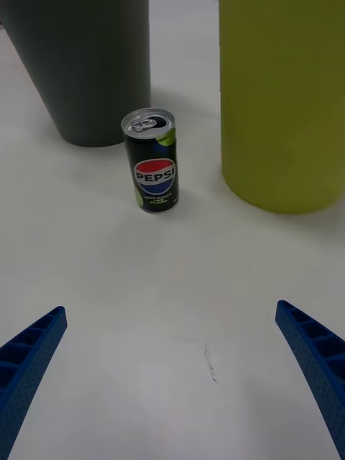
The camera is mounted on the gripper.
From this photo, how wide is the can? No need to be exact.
5cm
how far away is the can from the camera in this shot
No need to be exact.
26cm
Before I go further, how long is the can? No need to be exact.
11cm
